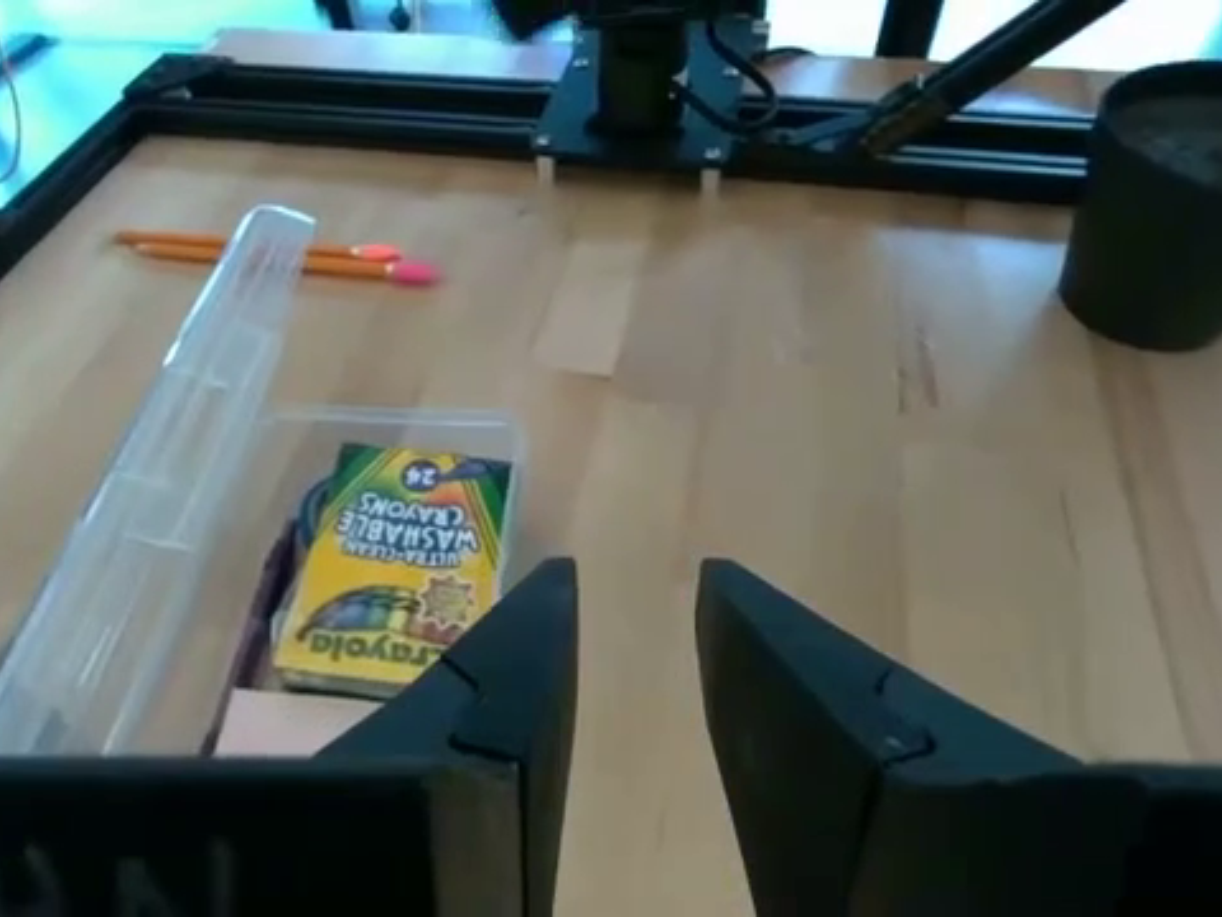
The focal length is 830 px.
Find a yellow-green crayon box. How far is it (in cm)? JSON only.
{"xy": [403, 561], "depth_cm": 30.5}
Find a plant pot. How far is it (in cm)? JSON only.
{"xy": [1200, 227], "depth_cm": 35.0}
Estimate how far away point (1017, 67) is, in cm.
43.6
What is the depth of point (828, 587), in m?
0.34
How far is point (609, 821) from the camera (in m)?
0.28
